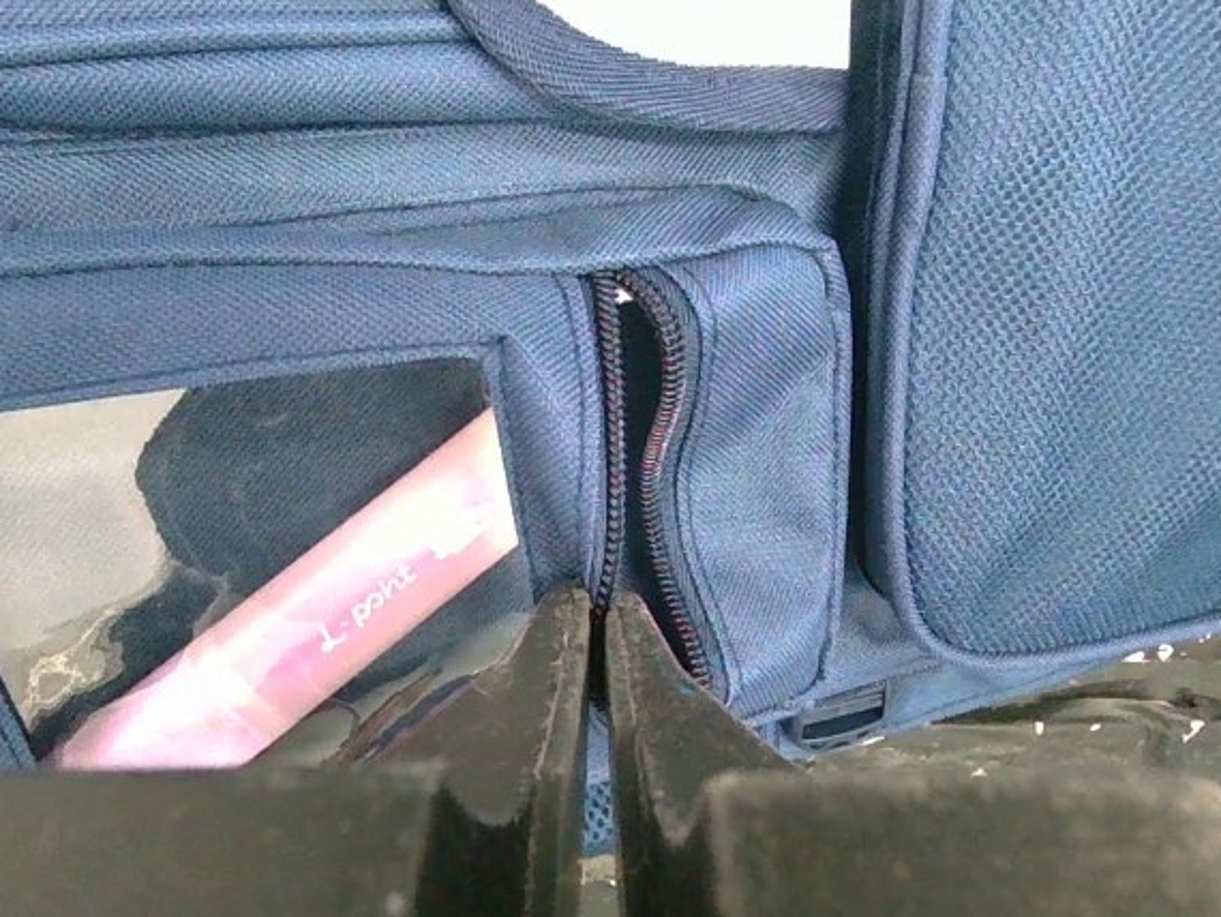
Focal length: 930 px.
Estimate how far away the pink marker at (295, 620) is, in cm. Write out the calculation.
Physical span ~ 2.2 cm
Endpoints: (268, 585), (344, 683)
Span in the image = sqrt((344 - 268)**2 + (683 - 585)**2) = 124 px
Distance = focal length * physical span / span in the image = 930 * 2.2 / 124 = 16.5 cm
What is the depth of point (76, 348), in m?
0.135
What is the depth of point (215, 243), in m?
0.137
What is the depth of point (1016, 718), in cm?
35.9
